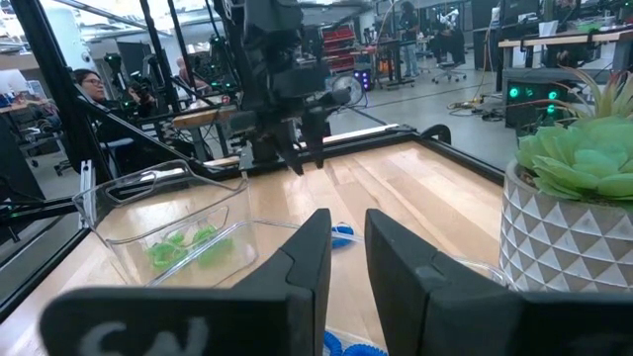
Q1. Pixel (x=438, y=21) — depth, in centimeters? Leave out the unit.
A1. 437.0

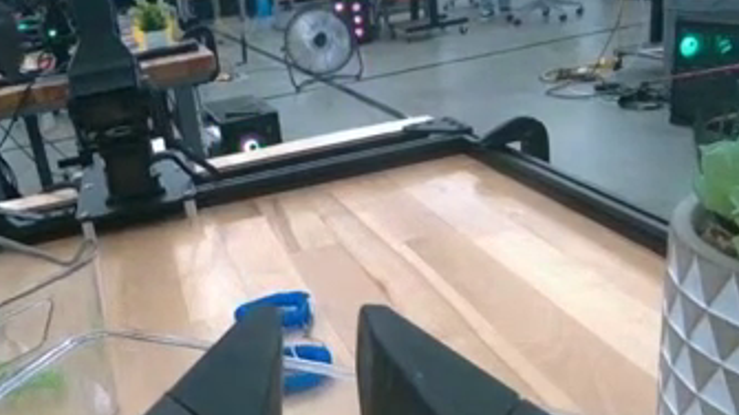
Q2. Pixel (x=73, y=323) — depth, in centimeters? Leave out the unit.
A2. 36.6

